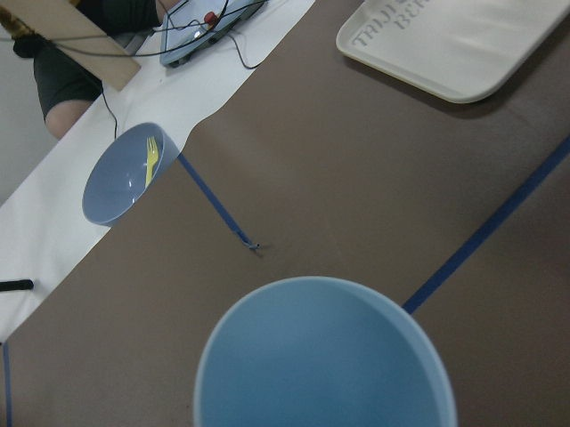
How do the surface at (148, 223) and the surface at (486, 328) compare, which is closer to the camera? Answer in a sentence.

Looking at the surface at (148, 223) and the surface at (486, 328), what sits nearer the lens is the surface at (486, 328).

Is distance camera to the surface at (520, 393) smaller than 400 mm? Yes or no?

yes

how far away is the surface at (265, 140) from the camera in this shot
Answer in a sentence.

The distance from the camera to the surface at (265, 140) is 487 mm.

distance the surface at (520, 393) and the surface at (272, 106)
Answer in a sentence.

The actual distance between the surface at (520, 393) and the surface at (272, 106) is close to 386 mm.

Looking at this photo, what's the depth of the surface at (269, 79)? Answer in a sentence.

From the lens, the surface at (269, 79) is about 529 mm away.

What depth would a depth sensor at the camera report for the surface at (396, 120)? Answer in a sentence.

The estimated depth of the surface at (396, 120) from the camera is 405 mm.

